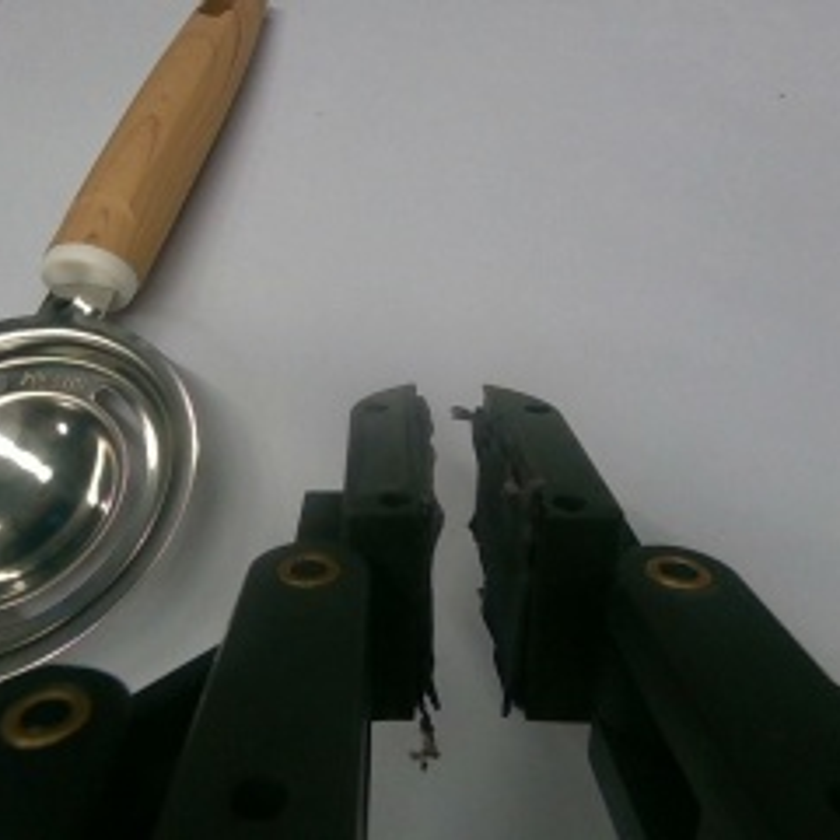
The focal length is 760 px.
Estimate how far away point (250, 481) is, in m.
0.143
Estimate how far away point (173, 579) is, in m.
0.133
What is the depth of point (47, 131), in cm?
20.3
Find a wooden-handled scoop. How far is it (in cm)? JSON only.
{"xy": [131, 201], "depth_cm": 15.8}
